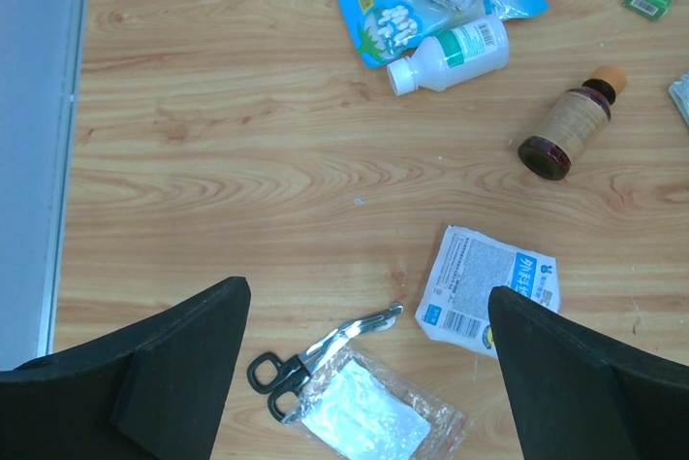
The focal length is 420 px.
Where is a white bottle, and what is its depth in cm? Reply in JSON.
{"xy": [465, 52], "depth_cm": 34.5}
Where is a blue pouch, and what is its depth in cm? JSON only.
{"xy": [388, 24], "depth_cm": 38.1}
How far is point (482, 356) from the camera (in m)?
0.353
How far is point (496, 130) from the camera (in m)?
0.379
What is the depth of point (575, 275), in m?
0.356
